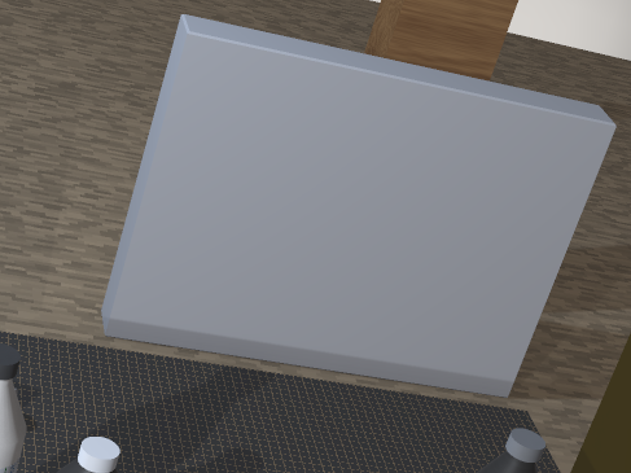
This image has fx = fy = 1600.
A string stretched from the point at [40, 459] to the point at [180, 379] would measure 22 cm.
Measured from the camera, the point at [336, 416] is 161 cm away.
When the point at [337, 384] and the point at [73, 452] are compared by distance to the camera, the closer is the point at [73, 452].
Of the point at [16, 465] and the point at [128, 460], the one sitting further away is the point at [128, 460].
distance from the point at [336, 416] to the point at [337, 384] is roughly 7 cm
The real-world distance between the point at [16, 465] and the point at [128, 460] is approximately 26 cm.
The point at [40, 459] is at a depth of 140 cm.
